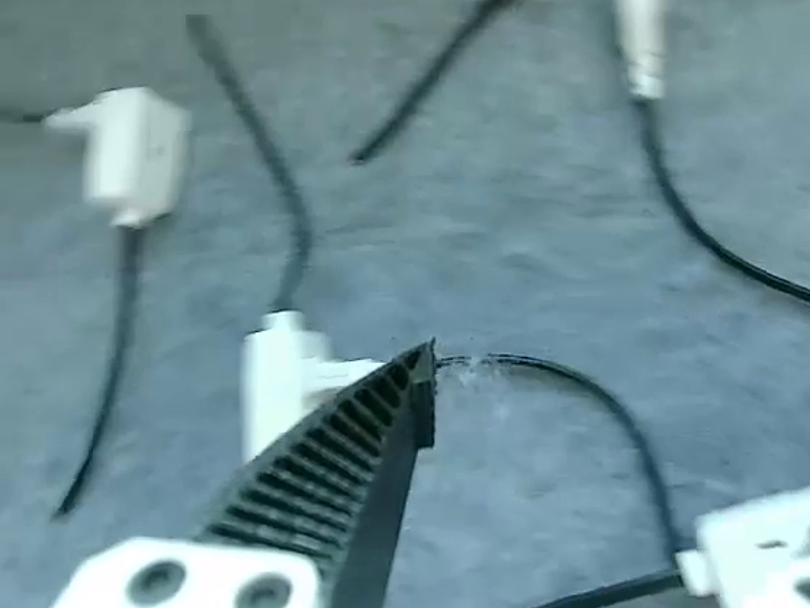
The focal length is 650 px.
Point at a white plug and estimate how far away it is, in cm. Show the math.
Position in the image: (137, 131)
Endpoints: (102, 94), (168, 211)
Span in pixels = sqrt((168 - 102)**2 + (211 - 94)**2) = 134 px
Actual span ~ 5.5 cm
Depth = focal length * actual span / span in pixels = 650 * 5.5 / 134 = 26.7 cm
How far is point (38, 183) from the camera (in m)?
0.32
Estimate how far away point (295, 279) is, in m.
0.26
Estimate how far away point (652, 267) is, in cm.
22.6
